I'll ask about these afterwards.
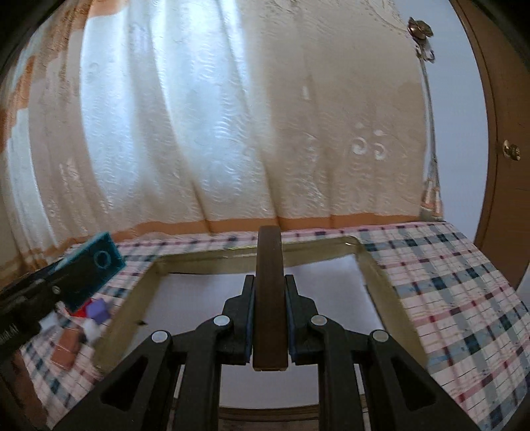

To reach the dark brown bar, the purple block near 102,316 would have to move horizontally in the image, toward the right.
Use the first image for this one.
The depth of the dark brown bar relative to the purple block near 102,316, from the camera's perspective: closer.
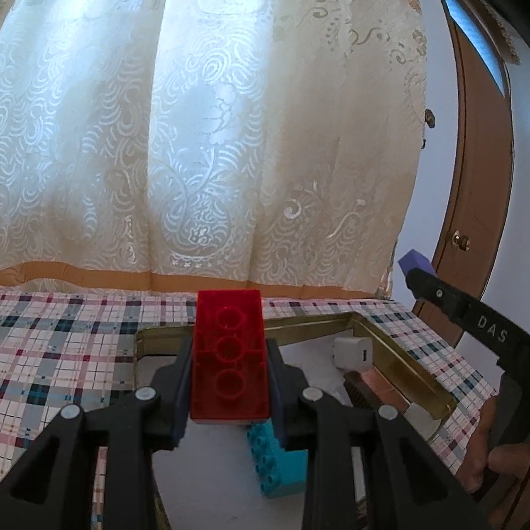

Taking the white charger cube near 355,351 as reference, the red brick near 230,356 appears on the left side in the photo.
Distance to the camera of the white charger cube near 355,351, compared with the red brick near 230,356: farther.
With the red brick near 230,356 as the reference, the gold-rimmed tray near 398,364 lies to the right in the picture.
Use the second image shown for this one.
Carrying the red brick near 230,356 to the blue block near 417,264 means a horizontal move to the right in the frame.
